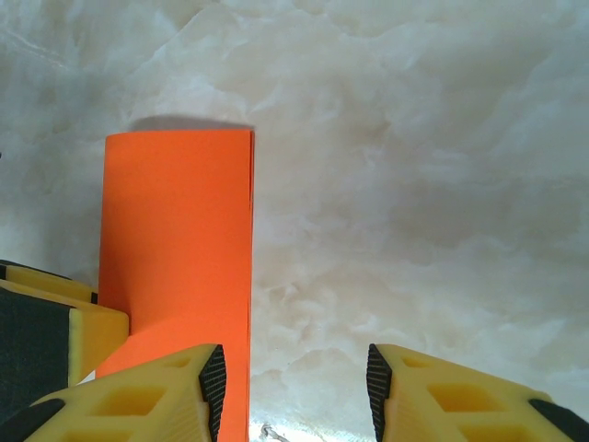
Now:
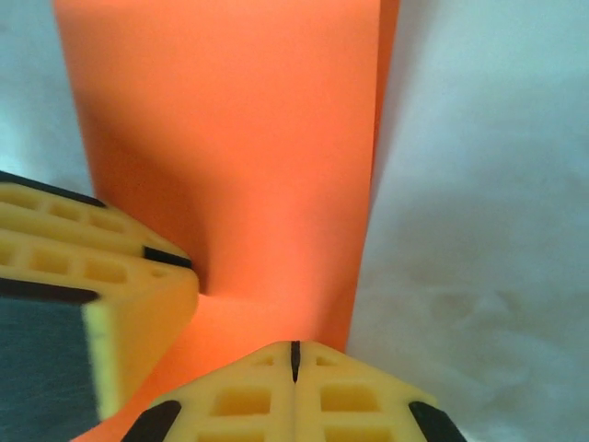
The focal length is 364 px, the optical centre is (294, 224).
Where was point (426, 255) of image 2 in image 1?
[263, 273]
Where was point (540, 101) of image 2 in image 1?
[290, 204]
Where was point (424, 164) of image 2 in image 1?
[256, 233]
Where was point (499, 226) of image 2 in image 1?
[286, 254]
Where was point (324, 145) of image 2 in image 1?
[216, 231]
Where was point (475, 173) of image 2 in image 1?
[274, 234]
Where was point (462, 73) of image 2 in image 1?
[264, 196]
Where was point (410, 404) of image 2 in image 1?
on the gripper
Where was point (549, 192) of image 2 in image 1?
[300, 237]
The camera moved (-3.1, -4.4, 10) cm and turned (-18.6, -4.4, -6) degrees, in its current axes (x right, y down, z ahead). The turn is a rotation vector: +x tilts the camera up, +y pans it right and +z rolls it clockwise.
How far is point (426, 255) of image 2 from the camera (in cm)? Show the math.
In image 1: (263, 273)
Lens distortion: small
Without the rotation = (263, 273) rotated by (18.6, 4.4, 6) degrees = (292, 152)
Parallax in x = 292 - 426 = -134 px
Pixels from centre = 292 - 294 = -2 px
Depth = (focal length * move right - pixels from centre * move ahead) / parallax = (364 * (-3.1) - (-2) * 10) / (-134) = (-1128.4 - (-20)) / (-134) = -1108.4 / (-134) = 8.3 cm
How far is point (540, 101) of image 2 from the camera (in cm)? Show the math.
In image 1: (290, 204)
Lens distortion: small
Without the rotation = (290, 204) rotated by (18.6, 4.4, 6) degrees = (328, 80)
Parallax in x = 328 - 540 = -212 px
Pixels from centre = 328 - 294 = 34 px
Depth = (focal length * move right - pixels from centre * move ahead) / parallax = (364 * (-3.1) - 34 * 10) / (-212) = (-1128.4 - 340) / (-212) = -1468.4 / (-212) = 6.9 cm
